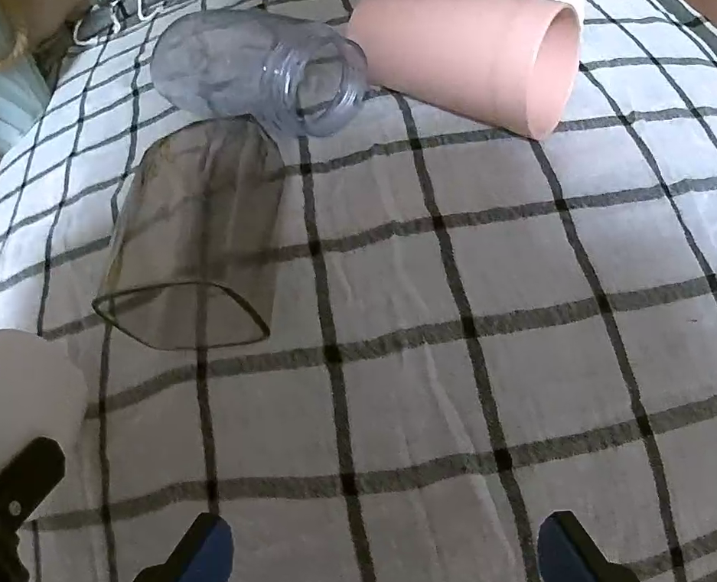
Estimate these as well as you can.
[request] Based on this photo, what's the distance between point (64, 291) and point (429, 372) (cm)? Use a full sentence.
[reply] Between point (64, 291) and point (429, 372), the distance is 22.1 cm.
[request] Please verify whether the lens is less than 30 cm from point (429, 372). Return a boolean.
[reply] True
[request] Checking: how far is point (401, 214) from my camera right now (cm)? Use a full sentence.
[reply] Relative to the camera, point (401, 214) sits at a depth of 21.7 cm.
